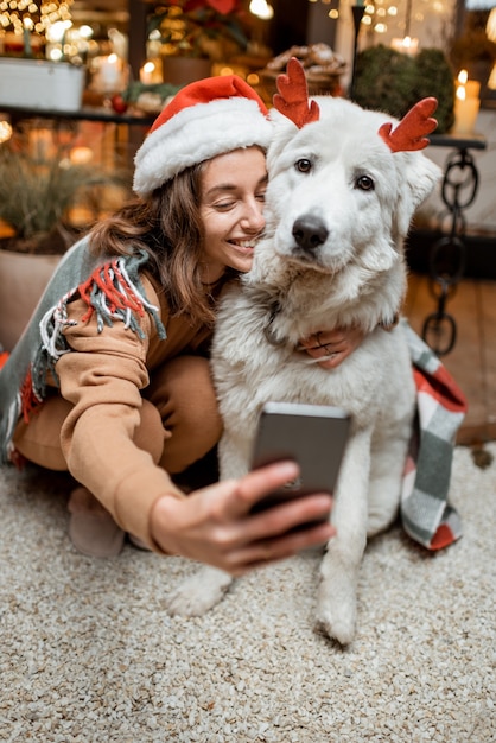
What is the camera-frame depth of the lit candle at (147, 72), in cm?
330.9
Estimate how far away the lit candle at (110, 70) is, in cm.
319.1
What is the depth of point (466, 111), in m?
2.840
